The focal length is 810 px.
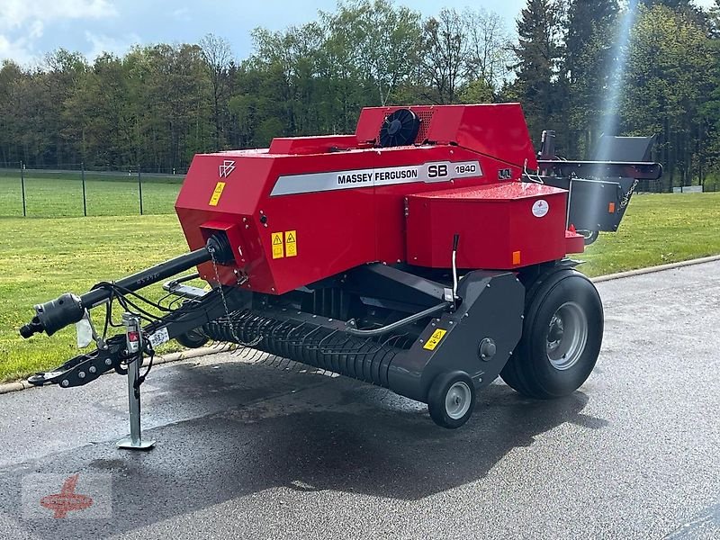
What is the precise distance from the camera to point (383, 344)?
5.10 meters

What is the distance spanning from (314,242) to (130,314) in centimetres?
119

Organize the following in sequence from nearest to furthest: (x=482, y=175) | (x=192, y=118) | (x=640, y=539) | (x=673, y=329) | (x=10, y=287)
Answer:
(x=640, y=539) → (x=482, y=175) → (x=673, y=329) → (x=10, y=287) → (x=192, y=118)

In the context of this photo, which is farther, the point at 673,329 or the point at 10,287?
the point at 10,287

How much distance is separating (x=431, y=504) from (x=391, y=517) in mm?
260

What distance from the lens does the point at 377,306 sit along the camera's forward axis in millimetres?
5820

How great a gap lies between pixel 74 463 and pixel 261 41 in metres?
59.1

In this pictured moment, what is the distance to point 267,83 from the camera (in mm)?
59812

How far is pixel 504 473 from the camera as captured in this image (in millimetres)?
4598

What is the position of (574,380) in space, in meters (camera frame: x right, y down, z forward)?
(1.57, 0.81, 5.95)

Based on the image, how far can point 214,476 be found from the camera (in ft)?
14.8

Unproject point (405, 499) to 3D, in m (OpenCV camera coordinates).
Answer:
(0.24, 1.20, 4.25)

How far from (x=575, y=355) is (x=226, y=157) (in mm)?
2920

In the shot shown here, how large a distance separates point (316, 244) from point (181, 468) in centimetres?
156

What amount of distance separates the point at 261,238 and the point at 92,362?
3.97 ft

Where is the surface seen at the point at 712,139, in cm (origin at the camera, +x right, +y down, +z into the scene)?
(2082, -769, 4800)

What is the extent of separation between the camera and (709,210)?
837 inches

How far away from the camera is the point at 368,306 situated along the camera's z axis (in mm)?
5895

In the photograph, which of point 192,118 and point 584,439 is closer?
point 584,439

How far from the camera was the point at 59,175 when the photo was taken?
188ft

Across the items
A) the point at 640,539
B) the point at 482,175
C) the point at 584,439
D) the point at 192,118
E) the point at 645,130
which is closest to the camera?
the point at 640,539

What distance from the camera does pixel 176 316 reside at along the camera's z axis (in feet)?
17.1

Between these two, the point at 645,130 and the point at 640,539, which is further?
the point at 645,130
